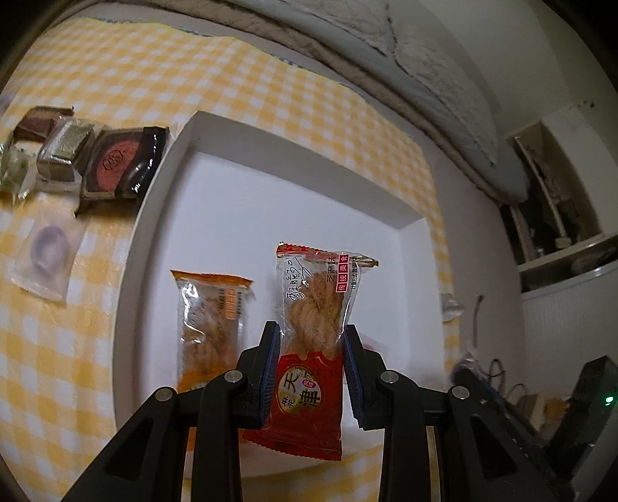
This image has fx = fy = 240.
- farther object (the white box at 162,216 | the surface at 309,392): the white box at 162,216
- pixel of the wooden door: wooden door not found
- the surface at 324,391 camera depth: 10.8 cm
- the surface at 194,154 or the orange pastry packet at 211,321 in front: the orange pastry packet at 211,321
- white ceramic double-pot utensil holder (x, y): not in view
- camera depth of the surface at 492,318: 57.0 cm
